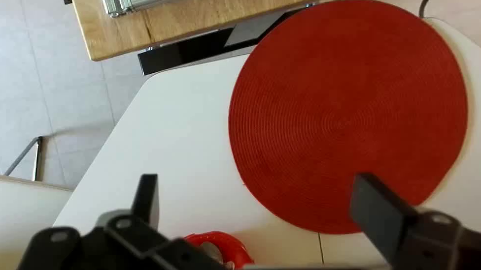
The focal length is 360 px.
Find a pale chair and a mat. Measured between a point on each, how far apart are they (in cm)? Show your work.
Pale chair: pixel (14, 205), depth ≈ 82.4 cm
Mat: pixel (345, 116), depth ≈ 56.6 cm
Difference in the image plane ≈ 66.9 cm
Depth difference = 82.4 − 56.6 = 25.8 cm
Total distance = √(difference in the image plane² + depth difference²) = √(66.9² + 25.8²) = 71.7 cm
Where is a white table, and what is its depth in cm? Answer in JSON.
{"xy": [191, 121], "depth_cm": 58.0}
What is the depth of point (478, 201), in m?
0.582
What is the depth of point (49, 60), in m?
1.356
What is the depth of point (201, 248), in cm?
56.2
